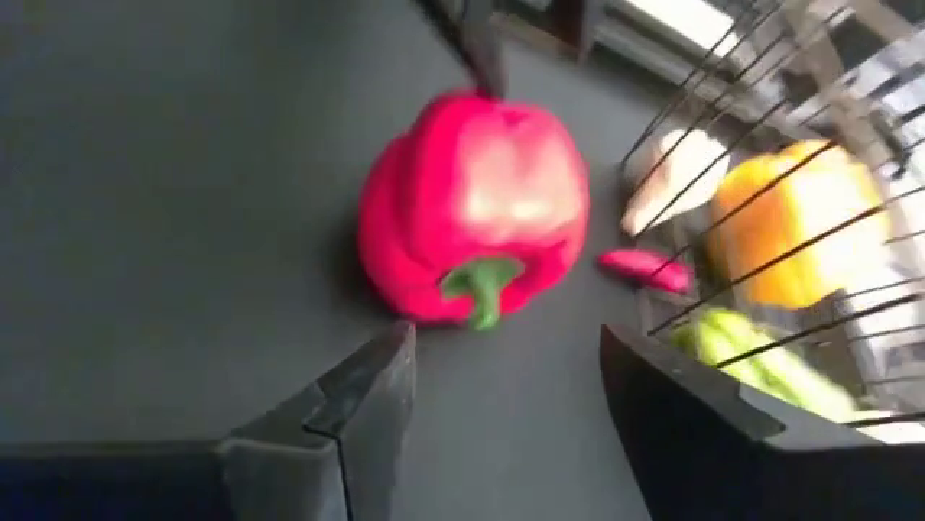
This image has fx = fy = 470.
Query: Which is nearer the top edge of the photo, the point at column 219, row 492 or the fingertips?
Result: the fingertips
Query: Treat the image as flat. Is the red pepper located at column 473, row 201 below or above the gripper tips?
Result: above
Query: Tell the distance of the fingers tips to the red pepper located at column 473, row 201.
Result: 0.048 metres
